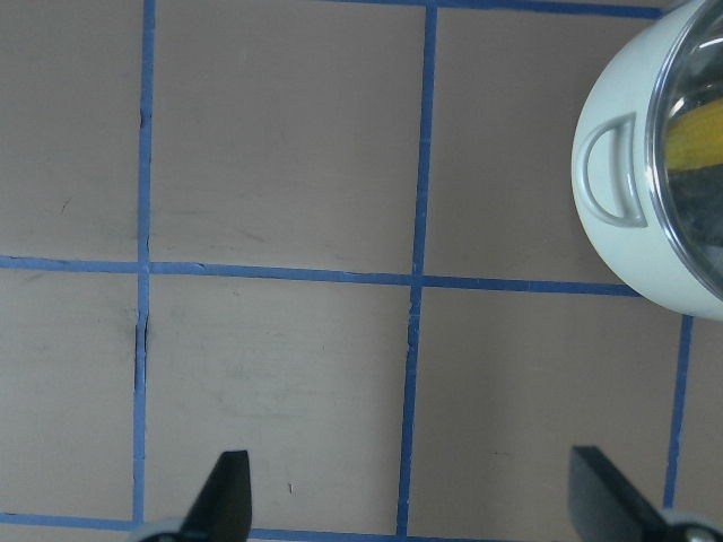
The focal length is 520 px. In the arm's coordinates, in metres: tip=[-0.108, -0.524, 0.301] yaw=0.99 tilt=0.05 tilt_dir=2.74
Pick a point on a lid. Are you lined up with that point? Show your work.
Lid: pixel (686, 107)
Going straight down, the gripper lands at: (382, 318)
Error right in the picture ≈ 0.221 m
Error up in the picture ≈ 0.163 m
Picture right, in the arm's axes = (cos(yaw), sin(yaw)) = (cos(0.99), sin(0.99)) = (0.549, 0.836)
Picture up, in the arm's axes = (-sin(yaw), cos(yaw)) = (-0.836, 0.549)
Move = error right × picture right + error up × picture up = 0.221 × (0.549, 0.836) + 0.163 × (-0.836, 0.549) = (-0.015, 0.274) m
New position = tip + move = (-0.108, -0.524) + (-0.015, 0.274) = (-0.123, -0.250) m
Length of the move = √((-0.015)² + 0.274²) = 0.274 m
Lined up (within 0.02 m)? 0.274 ≥ 0.02, so no
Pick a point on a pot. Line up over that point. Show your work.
Pot: pixel (649, 134)
Going straight down, the gripper lands at: (382, 318)
Error right in the picture ≈ 0.159 m
Error up in the picture ≈ 0.131 m
Picture right, in the arm's axes = (cos(yaw), sin(yaw)) = (cos(0.99), sin(0.99)) = (0.549, 0.836)
Picture up, in the arm's axes = (-sin(yaw), cos(yaw)) = (-0.836, 0.549)
Move = error right × picture right + error up × picture up = 0.159 × (0.549, 0.836) + 0.131 × (-0.836, 0.549) = (-0.022, 0.205) m
New position = tip + move = (-0.108, -0.524) + (-0.022, 0.205) = (-0.130, -0.319) m
Length of the move = √((-0.022)² + 0.205²) = 0.206 m
Already lined up (within 0.02 m)? 0.206 ≥ 0.02, so no
